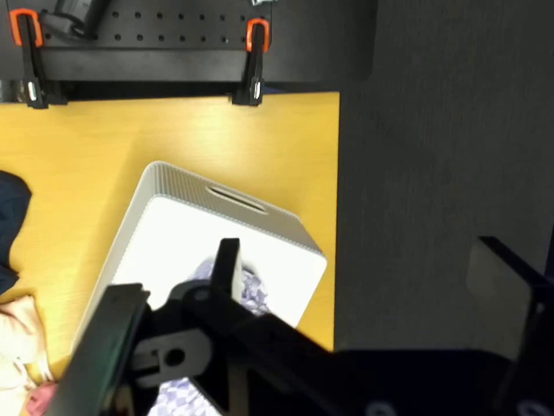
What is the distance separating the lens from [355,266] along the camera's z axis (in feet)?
5.598

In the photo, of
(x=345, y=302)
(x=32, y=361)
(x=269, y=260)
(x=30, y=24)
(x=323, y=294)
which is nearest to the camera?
(x=30, y=24)

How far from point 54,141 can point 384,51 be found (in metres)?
1.203

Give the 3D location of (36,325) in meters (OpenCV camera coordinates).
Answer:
(-0.376, 0.184, 0.669)

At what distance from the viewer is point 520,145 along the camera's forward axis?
1712 mm

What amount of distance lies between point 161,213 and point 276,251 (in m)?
0.162

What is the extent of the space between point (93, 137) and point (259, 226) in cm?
28.7

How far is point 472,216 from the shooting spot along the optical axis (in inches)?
69.20

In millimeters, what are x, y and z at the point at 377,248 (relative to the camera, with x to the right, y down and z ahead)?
(404, 164, 1702)

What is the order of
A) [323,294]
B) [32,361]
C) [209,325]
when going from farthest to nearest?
[323,294] > [32,361] > [209,325]

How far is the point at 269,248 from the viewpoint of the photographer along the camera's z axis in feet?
1.902

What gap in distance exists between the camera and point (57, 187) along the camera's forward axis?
64.5cm

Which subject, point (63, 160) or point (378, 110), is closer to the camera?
point (63, 160)

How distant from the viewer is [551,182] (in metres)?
1.799

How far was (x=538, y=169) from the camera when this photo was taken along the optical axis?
1764 mm

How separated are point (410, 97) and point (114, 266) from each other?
130.2cm

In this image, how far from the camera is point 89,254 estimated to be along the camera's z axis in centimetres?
68.4

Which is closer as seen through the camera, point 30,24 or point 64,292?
point 30,24

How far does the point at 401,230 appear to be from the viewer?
5.586 ft

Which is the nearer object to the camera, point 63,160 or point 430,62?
point 63,160

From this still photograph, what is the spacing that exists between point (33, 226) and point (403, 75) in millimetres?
1309

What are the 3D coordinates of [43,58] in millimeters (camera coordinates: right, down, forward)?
(-278, -178, 509)

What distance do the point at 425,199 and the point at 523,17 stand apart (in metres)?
0.763
